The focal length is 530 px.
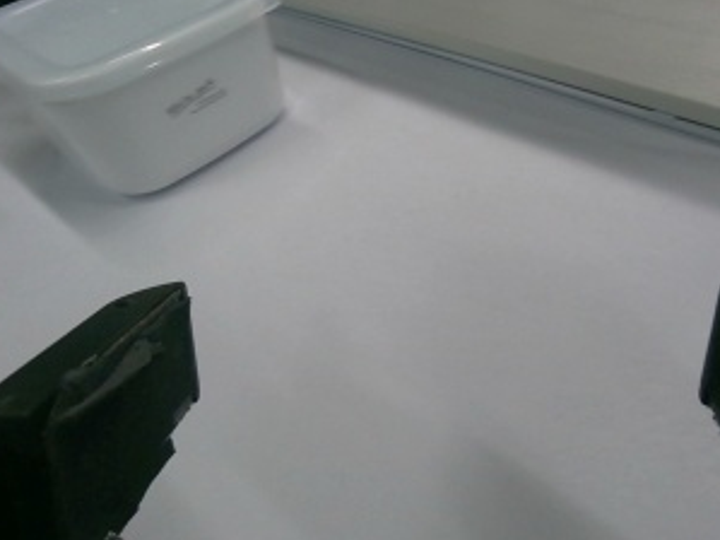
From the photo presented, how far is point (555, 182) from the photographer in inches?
8.55

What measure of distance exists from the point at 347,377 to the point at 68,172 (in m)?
0.201

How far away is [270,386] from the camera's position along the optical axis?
175 mm

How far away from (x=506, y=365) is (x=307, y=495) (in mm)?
72

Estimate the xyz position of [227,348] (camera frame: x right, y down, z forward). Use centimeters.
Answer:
(-4.6, 2.8, 18.9)

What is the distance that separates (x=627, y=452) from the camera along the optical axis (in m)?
0.141

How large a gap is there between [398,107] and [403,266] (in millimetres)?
112

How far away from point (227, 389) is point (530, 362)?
0.100 metres

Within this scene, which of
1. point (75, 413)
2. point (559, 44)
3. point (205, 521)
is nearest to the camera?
point (75, 413)

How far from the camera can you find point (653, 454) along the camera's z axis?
13.9 cm

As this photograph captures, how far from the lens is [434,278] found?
19.4 centimetres

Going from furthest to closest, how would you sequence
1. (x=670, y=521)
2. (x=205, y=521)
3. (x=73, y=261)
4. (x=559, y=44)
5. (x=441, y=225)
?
(x=559, y=44) > (x=73, y=261) > (x=441, y=225) > (x=205, y=521) > (x=670, y=521)

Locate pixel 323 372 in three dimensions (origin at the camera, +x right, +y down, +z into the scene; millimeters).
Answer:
(-12, 34, 176)

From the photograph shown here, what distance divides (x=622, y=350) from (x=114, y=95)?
0.704 feet

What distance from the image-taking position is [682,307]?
16.7cm

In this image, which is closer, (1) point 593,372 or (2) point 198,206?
(1) point 593,372

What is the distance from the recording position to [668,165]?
0.212 metres

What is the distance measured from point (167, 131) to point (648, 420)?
0.220 m

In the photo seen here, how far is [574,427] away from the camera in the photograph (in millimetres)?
148

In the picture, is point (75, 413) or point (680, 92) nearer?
point (75, 413)

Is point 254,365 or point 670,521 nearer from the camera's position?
point 670,521

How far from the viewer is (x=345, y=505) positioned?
0.480 ft

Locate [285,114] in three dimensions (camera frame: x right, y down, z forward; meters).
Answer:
(-0.040, -0.084, 0.288)
